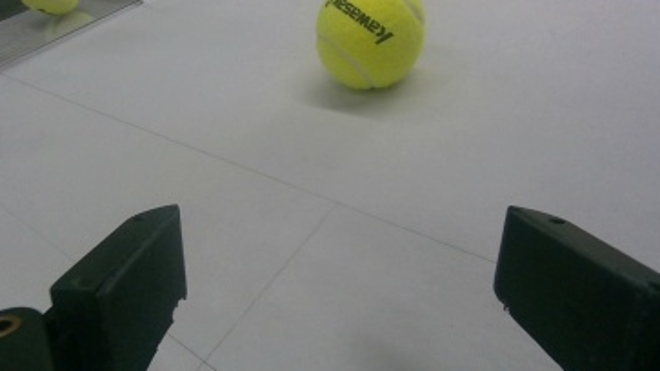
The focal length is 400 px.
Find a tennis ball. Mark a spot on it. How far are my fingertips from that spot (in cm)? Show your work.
Where the fingertips would meet: pixel (334, 230), depth ≈ 11.2 cm
Tennis ball: pixel (371, 19), depth ≈ 21.5 cm
Ahead = object depth − fingertip depth = 21.5 − 11.2 = 10.3 cm
Right of the fingertips ≈ 2.9 cm
Down from the fingertips ≈ -10.9 cm
Total distance = √(ahead² + right² + down²) = √(10.3² + 2.9² + (-10.9)²) = 15.3 cm
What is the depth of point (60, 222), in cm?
21.1
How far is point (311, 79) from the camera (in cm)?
28.2
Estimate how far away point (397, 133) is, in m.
0.223
